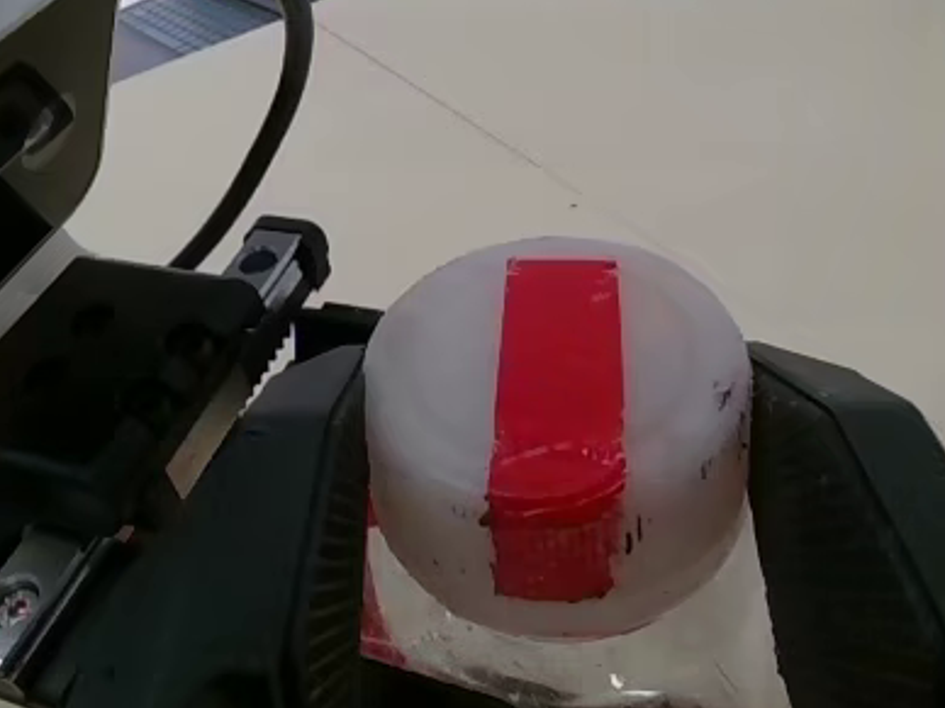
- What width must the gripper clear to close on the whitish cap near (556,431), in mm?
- The whitish cap near (556,431): about 34 mm.
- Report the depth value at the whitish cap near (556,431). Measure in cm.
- I'd say 8.4 cm.
